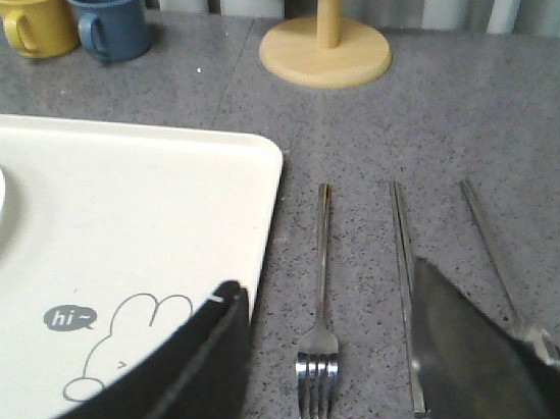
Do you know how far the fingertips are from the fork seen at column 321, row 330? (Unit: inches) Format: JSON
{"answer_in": 7.8}
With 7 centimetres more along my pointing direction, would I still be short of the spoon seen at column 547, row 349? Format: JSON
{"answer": true}
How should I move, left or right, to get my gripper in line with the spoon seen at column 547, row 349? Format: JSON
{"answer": "right"}
